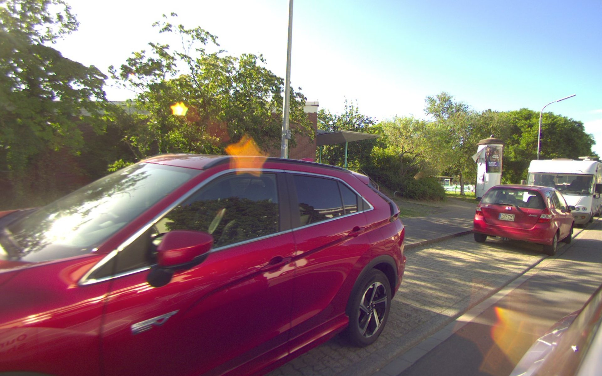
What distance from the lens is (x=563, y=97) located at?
87.7 ft

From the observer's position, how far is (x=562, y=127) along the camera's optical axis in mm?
27947

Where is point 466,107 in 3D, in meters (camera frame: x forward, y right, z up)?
(28.55, 15.57, 6.76)

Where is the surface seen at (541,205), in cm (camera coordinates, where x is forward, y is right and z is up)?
(687, 539, -44)

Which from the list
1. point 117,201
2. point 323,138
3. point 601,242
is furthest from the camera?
point 323,138

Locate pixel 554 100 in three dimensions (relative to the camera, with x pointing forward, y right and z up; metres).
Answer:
(27.11, 22.40, 7.06)

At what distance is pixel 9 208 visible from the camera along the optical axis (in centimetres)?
226

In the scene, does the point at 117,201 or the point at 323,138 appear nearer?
the point at 117,201

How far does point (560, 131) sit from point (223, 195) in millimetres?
35738

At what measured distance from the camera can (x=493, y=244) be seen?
7.62 meters

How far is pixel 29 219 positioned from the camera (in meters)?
1.90

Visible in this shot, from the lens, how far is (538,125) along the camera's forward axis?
92.7 ft

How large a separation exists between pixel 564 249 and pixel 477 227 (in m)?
1.98

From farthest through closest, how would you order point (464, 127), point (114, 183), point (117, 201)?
1. point (464, 127)
2. point (114, 183)
3. point (117, 201)

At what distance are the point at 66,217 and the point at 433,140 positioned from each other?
19.2 metres

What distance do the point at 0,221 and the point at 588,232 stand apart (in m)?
14.4

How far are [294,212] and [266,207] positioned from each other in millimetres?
429

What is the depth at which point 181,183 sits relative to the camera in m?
1.76

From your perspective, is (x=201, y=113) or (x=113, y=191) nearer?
(x=113, y=191)

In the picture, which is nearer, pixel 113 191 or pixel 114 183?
pixel 113 191

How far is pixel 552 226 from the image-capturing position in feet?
22.1

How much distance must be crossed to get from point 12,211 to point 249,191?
176cm

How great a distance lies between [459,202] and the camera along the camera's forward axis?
17899mm
